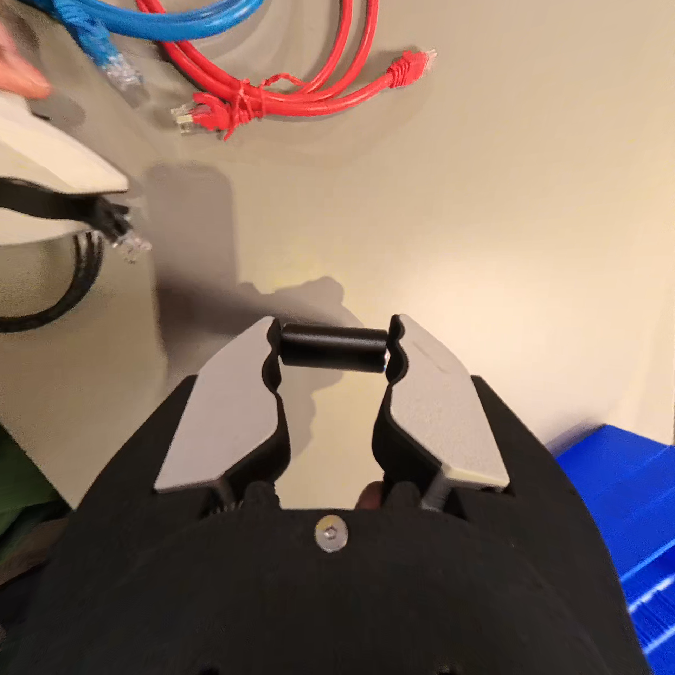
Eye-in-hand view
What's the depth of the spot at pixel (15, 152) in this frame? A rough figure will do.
It's about 0.10m away.
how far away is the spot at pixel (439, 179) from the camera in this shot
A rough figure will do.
The depth is 0.21m.
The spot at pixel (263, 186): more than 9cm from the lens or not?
yep
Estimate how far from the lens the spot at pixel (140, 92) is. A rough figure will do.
Close to 0.16m.
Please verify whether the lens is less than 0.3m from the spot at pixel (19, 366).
yep
